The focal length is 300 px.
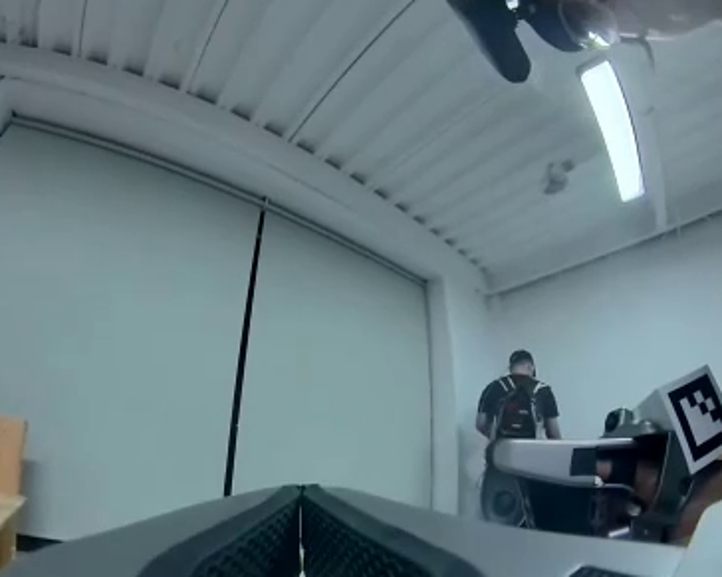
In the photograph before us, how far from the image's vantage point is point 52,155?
1.09 meters

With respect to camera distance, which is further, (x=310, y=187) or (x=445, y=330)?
(x=445, y=330)

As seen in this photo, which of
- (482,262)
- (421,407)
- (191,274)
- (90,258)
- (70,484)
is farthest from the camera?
(482,262)

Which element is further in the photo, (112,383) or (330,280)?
(330,280)

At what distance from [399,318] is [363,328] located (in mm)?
465

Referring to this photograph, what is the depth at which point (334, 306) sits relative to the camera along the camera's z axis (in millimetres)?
2066

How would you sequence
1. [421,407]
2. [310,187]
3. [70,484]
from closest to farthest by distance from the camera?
[70,484] → [310,187] → [421,407]

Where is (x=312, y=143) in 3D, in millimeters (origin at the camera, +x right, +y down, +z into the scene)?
(-303, -1005, 2000)

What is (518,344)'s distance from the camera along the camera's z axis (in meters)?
3.08

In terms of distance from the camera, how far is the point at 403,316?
2.60 meters

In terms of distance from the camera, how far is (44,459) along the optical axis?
25.85 inches

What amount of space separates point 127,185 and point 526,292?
365.5 cm

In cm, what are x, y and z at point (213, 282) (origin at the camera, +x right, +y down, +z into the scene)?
(-79.8, -5.1, 151.2)

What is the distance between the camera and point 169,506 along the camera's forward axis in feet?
3.05

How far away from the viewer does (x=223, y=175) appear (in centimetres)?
177.1

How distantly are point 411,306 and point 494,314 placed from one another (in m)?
1.26

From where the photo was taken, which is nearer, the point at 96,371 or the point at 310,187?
the point at 96,371

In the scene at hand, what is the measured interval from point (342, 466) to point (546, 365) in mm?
2304

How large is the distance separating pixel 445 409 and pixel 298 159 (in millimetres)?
2220

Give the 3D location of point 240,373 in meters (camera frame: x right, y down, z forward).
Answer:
(-0.620, 0.440, 1.427)

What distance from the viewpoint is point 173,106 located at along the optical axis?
142.2 cm

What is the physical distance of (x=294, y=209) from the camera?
211.2cm

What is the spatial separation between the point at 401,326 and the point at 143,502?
7.131 ft
